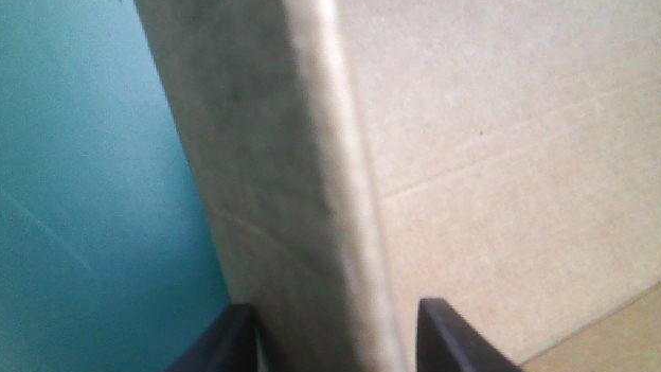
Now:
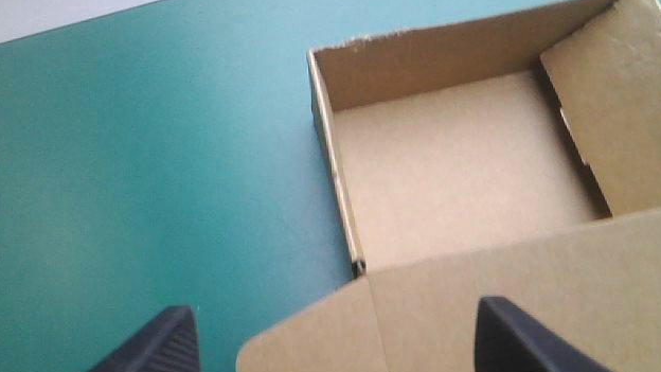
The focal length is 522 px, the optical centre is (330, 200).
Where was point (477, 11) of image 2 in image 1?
out of view
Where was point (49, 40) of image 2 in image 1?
out of view
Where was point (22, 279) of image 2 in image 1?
out of view
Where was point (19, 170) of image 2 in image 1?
out of view
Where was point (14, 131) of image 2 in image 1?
out of view
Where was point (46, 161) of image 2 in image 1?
out of view
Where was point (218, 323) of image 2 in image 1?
out of view
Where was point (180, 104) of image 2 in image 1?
out of view
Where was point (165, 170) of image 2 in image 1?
out of view
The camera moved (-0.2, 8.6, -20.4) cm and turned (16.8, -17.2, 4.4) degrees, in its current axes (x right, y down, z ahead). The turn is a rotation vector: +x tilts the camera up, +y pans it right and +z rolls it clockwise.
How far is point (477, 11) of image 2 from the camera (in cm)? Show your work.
Same point in image 1: out of view, so can't triangulate
Depth ≈ 54.0 cm
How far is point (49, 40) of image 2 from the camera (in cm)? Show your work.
Same point in image 1: out of view, so can't triangulate
Depth ≈ 55.2 cm
